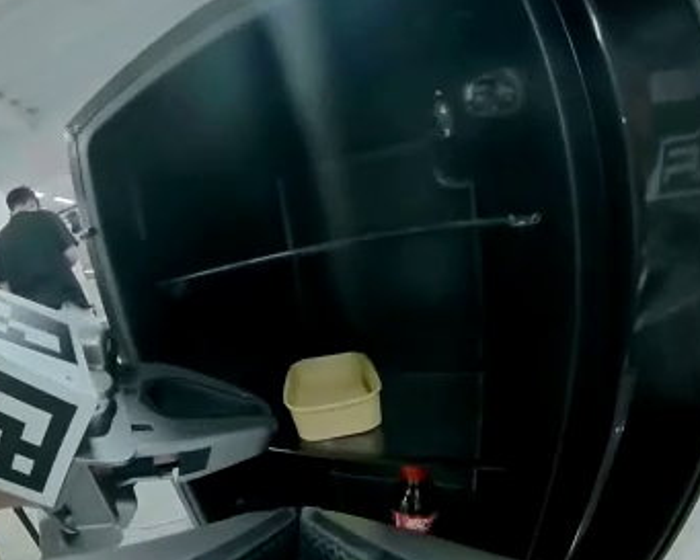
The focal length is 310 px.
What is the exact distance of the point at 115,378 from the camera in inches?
5.91

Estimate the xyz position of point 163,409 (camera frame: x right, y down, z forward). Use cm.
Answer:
(-12.4, 8.1, 16.9)

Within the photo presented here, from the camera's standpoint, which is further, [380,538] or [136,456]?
[136,456]

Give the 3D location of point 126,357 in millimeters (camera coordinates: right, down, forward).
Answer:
(-198, 60, 227)

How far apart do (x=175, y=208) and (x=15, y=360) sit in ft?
0.722

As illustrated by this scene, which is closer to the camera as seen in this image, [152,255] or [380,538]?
[380,538]

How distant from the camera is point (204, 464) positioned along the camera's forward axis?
0.490 ft

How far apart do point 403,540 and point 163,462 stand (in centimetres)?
14.1

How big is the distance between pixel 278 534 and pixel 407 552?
3.9cm

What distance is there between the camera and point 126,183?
0.239 metres

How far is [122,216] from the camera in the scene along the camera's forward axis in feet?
0.770

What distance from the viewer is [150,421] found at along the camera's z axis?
0.448 ft

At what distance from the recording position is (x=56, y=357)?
97 millimetres

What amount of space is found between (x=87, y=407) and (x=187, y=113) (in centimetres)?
23.5

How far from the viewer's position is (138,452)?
0.119 meters

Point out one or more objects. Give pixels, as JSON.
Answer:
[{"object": "fridge", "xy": [467, 154]}]

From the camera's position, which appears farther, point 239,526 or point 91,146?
point 91,146

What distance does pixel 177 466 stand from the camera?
0.456ft
